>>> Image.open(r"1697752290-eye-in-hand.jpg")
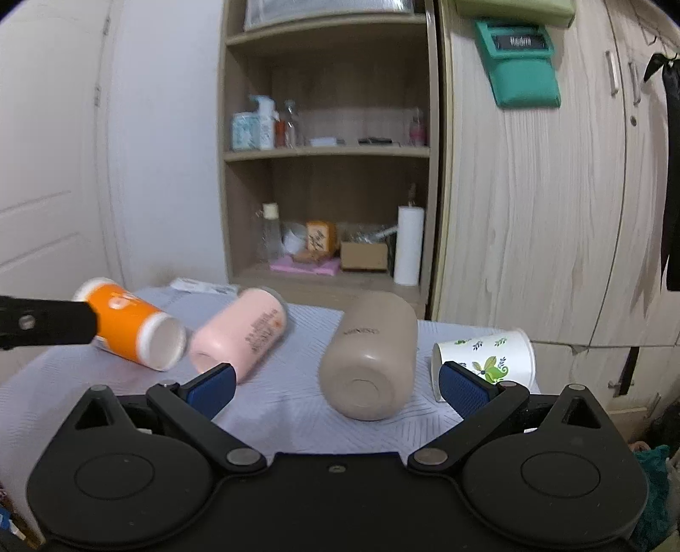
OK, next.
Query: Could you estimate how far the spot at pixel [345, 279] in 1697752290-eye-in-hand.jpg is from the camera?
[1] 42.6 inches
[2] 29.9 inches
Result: [2] 29.9 inches
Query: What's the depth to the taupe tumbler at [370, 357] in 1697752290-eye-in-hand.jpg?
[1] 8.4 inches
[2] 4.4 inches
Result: [1] 8.4 inches
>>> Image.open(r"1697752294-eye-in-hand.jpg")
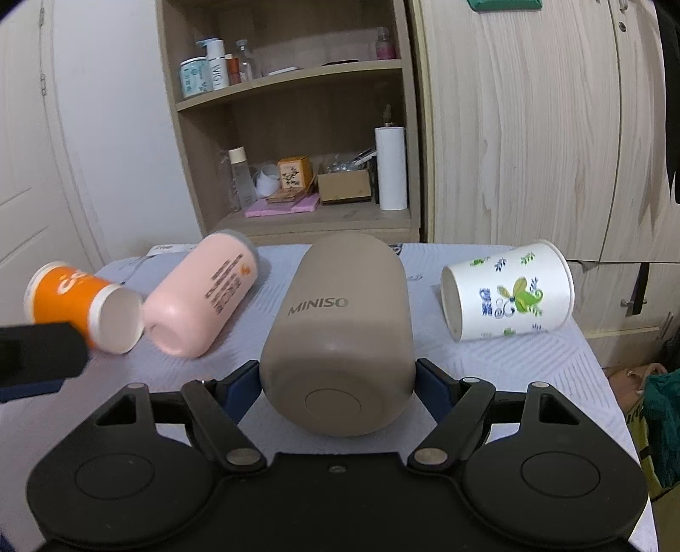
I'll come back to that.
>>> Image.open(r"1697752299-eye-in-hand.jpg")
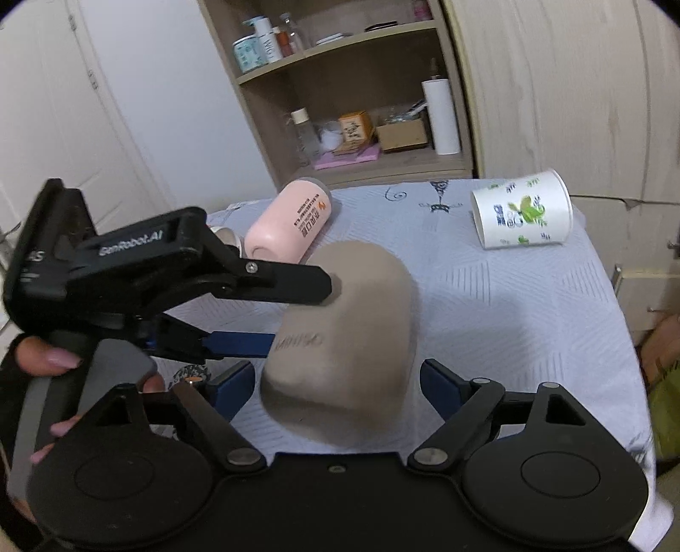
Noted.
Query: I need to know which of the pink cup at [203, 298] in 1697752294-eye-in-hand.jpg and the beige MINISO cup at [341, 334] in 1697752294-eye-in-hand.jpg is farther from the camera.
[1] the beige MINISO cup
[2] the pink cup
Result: [2] the pink cup
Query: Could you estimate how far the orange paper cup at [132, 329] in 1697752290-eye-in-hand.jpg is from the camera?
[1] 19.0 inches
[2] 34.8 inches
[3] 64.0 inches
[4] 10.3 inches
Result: [4] 10.3 inches
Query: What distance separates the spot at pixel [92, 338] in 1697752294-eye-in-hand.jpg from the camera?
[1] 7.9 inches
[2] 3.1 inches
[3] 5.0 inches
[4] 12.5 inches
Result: [1] 7.9 inches
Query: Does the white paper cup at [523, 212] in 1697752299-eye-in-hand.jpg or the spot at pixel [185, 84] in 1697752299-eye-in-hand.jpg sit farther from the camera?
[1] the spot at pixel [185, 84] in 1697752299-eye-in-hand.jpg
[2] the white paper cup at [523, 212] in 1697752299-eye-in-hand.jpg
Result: [1] the spot at pixel [185, 84] in 1697752299-eye-in-hand.jpg
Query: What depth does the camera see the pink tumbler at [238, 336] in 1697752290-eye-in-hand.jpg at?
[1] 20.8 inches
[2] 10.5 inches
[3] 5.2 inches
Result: [2] 10.5 inches
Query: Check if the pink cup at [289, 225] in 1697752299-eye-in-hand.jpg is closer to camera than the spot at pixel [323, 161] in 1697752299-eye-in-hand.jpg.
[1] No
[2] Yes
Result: [2] Yes
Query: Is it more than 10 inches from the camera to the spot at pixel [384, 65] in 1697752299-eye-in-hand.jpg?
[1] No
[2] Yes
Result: [2] Yes
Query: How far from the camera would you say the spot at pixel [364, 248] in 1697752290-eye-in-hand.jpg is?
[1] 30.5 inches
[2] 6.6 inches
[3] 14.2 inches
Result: [1] 30.5 inches
